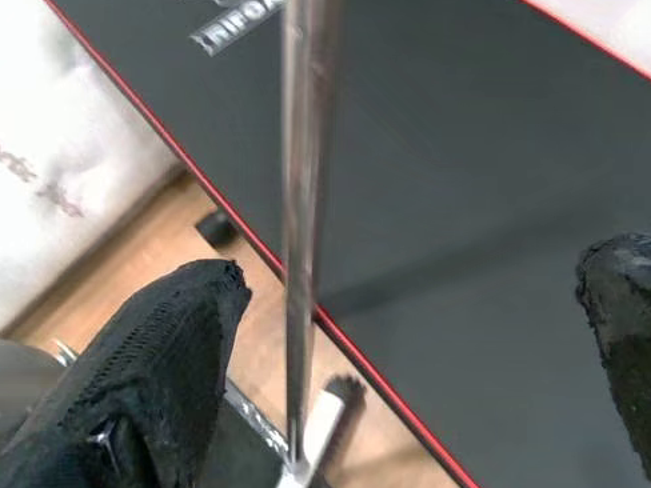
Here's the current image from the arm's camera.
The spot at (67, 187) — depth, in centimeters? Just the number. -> 70.4
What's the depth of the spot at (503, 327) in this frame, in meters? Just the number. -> 0.272
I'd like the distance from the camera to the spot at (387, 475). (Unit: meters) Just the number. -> 0.647
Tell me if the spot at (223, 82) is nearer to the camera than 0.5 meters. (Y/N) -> Y
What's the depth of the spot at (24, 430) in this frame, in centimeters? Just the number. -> 6.4
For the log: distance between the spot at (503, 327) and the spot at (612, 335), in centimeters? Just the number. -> 19.1
